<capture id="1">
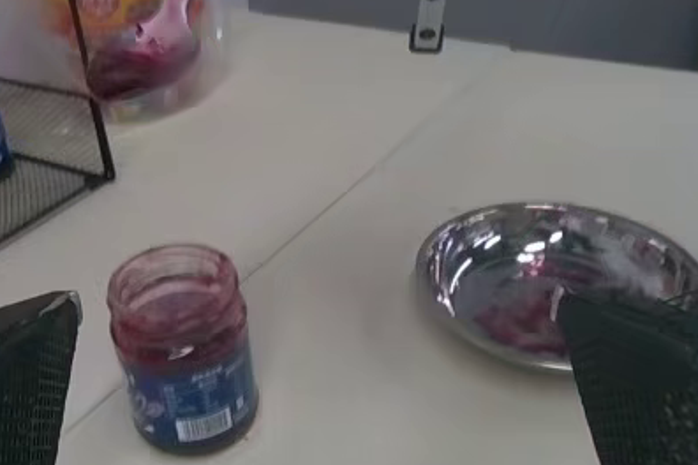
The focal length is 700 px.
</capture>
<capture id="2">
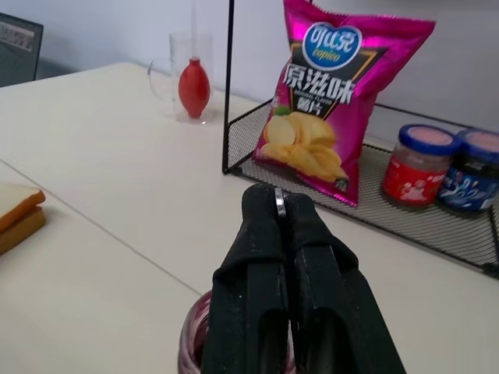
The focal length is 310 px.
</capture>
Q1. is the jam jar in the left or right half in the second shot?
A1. right

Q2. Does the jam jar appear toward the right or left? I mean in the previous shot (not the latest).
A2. left

